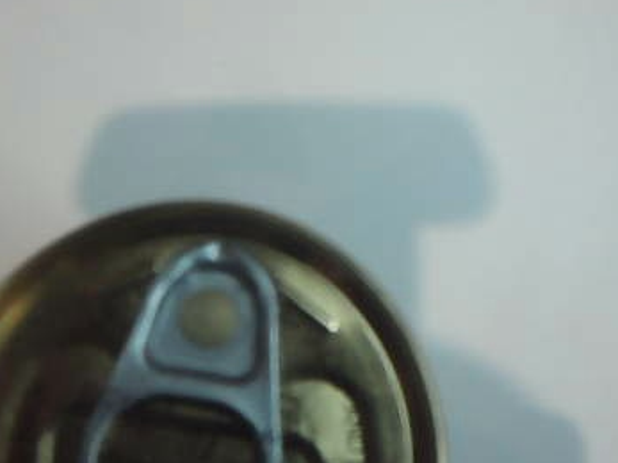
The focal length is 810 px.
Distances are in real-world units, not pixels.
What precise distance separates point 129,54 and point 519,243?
9.2 cm

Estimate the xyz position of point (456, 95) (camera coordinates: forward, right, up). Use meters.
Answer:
(0.171, 0.031, 0.029)

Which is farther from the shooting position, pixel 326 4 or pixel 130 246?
pixel 326 4

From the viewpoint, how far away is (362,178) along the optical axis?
168 mm

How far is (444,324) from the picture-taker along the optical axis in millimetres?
162

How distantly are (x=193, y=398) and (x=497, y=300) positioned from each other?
9.2cm

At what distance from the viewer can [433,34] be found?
173 millimetres

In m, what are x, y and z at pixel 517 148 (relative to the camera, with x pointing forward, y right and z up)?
(0.168, 0.043, 0.017)

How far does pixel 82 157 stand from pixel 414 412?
11.0 cm

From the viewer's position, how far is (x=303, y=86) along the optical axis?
17.3 cm

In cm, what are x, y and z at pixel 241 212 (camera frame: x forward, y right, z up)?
(9.1, -0.8, 0.2)

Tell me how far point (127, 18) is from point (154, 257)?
0.104 meters

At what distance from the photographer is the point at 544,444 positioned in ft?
0.517

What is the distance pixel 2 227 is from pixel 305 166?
65mm

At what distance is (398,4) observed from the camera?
0.574 ft

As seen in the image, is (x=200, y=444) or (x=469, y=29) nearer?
(x=200, y=444)

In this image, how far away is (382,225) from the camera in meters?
0.166

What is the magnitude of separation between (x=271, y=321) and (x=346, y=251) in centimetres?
7.9

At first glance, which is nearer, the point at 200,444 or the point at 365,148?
the point at 200,444

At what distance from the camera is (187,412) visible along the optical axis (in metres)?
0.085

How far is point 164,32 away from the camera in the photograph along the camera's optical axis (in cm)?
17.6
